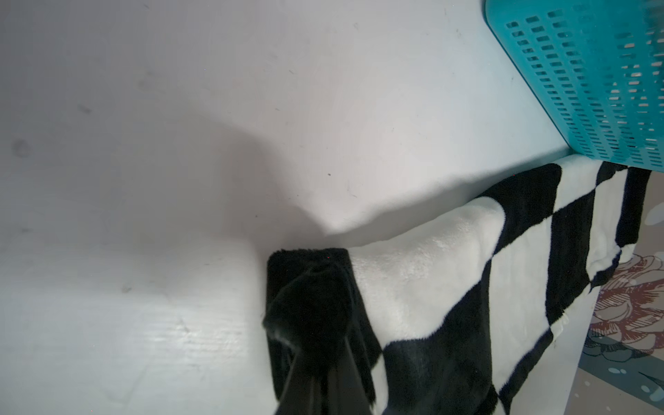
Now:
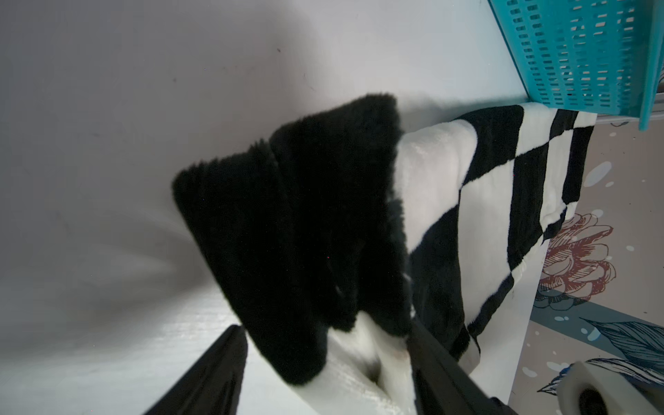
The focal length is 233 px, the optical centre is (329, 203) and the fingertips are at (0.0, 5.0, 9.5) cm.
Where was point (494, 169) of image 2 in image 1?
[528, 230]
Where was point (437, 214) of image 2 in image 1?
[460, 294]
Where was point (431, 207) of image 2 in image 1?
[453, 290]
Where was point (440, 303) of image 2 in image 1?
[465, 370]
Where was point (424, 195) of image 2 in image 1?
[444, 283]
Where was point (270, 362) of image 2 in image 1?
out of view
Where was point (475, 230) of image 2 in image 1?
[508, 291]
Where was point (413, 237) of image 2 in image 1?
[433, 322]
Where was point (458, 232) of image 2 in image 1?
[489, 298]
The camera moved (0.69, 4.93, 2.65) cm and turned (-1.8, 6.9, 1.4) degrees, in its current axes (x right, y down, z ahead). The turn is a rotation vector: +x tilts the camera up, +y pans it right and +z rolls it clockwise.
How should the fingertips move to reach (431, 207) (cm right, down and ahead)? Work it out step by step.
In image 1: (453, 290)
Lens distortion: small, but non-square pixels can throw off triangulation
Depth ~ 15.7 cm
Right of the camera = (x - centre x) * depth / focal length = (431 - 329) * 15.7 / 233 = 6.9 cm
Down from the camera = (y - centre y) * depth / focal length = (207 - 203) * 15.7 / 233 = 0.3 cm
From the fingertips = (right, down, depth) - fingertips = (6.9, 0.3, 15.7) - (0.0, 5.0, 9.5) = (6.9, -4.7, 6.2) cm
Between the fingers? no
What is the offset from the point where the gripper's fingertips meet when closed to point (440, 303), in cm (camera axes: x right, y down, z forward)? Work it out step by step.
In image 1: (465, 370)
Lens distortion: small, but non-square pixels can throw off triangulation
Depth ~ 20.0 cm
Right of the camera ~ 9.6 cm
Down from the camera ~ 8.1 cm
From the fingertips = (right, down, depth) - fingertips = (9.6, 8.1, 20.0) - (0.0, 5.0, 9.5) = (9.6, 3.1, 10.5) cm
Between the fingers? no
